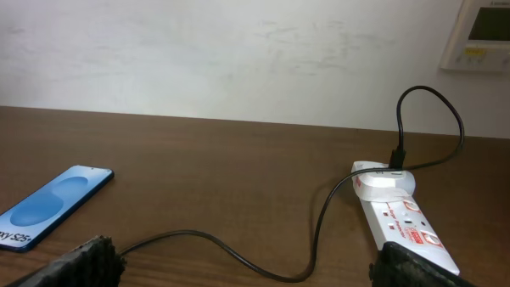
How far must you still advance to be level with the phone seen at x=18, y=229?
Around 17.3cm forward.
